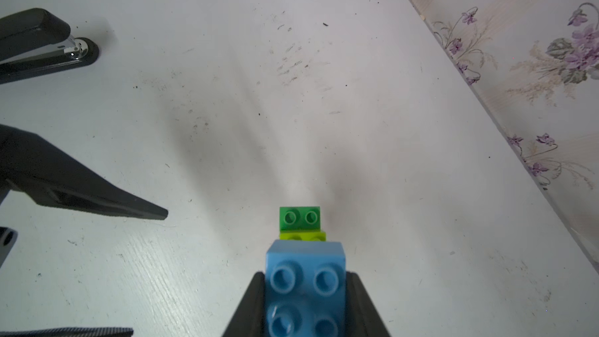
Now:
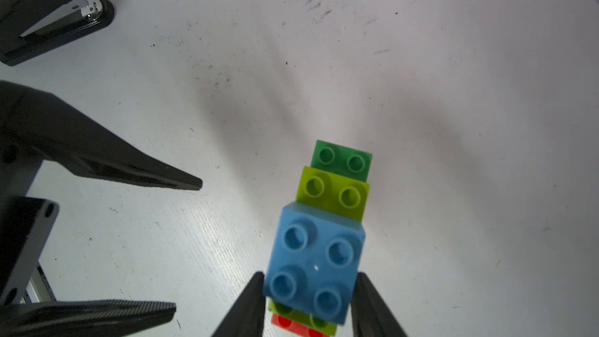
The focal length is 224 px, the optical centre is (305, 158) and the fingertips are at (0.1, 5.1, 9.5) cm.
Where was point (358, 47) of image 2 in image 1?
[317, 107]
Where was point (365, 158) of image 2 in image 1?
[316, 212]
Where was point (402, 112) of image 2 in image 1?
[350, 161]
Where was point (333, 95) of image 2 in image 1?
[297, 143]
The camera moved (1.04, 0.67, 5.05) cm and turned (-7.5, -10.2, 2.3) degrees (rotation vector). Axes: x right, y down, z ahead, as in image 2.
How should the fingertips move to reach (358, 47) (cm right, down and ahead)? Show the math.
In image 1: (317, 107)
Lens distortion: small, but non-square pixels can throw off triangulation
Estimated depth ≈ 26.5 cm
Right of the camera ≈ 6.2 cm
Down from the camera ≈ -12.2 cm
Offset = (right, down, depth) - fingertips = (6.2, -12.2, 26.5) - (0.1, 5.1, 9.5) = (6.1, -17.3, 17.0) cm
Would closing now pinch that exact spot? no
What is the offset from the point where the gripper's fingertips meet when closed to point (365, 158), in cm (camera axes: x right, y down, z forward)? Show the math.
In image 1: (316, 212)
Lens distortion: small, but non-square pixels can throw off triangulation
Estimated depth ≈ 10.9 cm
Right of the camera = (x - centre x) * depth / focal length = (365 - 305) * 10.9 / 224 = 2.9 cm
Down from the camera = (y - centre y) * depth / focal length = (158 - 158) * 10.9 / 224 = 0.0 cm
Offset = (right, down, depth) - fingertips = (2.9, 0.0, 10.9) - (0.1, 5.1, 9.5) = (2.8, -5.1, 1.4) cm
Would closing now pinch that exact spot? no
